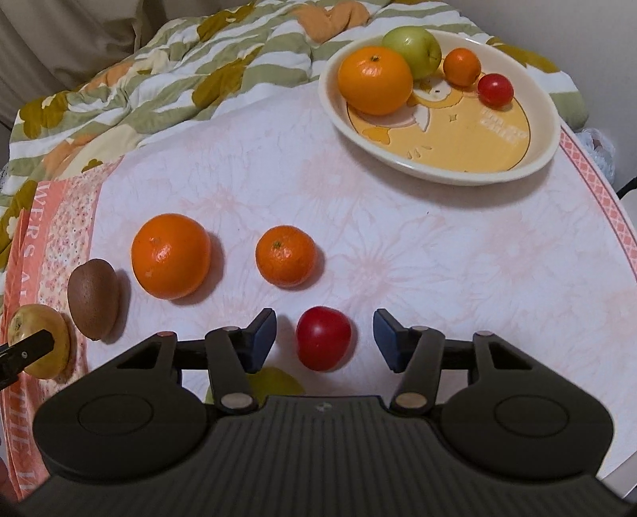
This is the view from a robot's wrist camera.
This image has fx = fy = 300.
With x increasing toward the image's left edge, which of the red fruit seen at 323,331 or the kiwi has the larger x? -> the kiwi
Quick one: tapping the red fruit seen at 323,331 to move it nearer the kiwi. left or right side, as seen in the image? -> right
